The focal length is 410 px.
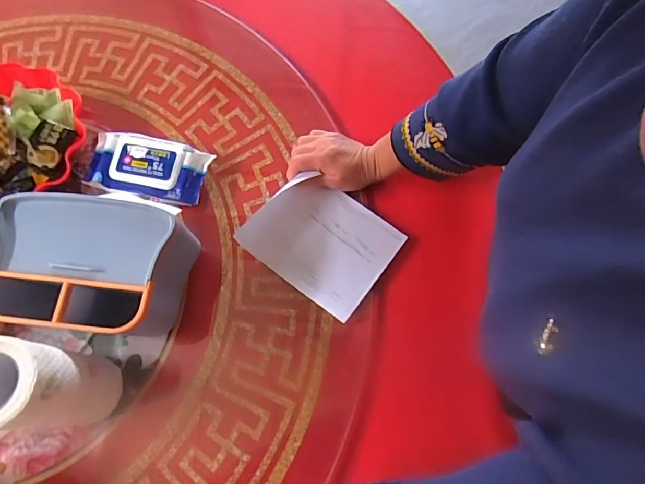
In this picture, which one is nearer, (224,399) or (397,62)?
(224,399)

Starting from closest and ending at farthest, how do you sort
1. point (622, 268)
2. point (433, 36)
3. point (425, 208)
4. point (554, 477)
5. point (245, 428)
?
point (554, 477)
point (622, 268)
point (245, 428)
point (425, 208)
point (433, 36)

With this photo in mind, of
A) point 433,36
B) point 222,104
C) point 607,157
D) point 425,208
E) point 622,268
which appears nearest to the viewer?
point 622,268

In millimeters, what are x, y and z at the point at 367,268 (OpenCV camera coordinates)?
(60, 35, 547)

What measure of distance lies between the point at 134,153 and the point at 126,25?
279 mm

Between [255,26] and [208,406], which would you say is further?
[255,26]

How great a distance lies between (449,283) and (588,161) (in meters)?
0.309

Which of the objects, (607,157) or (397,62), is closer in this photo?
(607,157)

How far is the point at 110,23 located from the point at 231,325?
0.561 metres

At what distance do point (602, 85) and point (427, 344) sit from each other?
0.351m

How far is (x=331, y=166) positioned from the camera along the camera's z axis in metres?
0.542

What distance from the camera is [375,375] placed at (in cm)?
50.8

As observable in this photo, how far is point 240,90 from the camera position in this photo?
652mm

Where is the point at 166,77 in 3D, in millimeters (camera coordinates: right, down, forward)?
(-251, -264, 655)

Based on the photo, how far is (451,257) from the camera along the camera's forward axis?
55.4cm

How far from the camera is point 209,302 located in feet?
2.037

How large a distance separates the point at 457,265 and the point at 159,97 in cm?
52.3

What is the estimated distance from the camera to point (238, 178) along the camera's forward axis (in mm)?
602

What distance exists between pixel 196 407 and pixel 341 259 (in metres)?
0.262

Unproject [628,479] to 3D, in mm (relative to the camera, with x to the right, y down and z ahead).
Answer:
(106, 82, 140)

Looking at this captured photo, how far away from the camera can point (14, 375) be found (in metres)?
0.344

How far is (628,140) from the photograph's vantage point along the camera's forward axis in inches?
8.84

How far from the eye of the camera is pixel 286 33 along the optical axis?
68.1cm
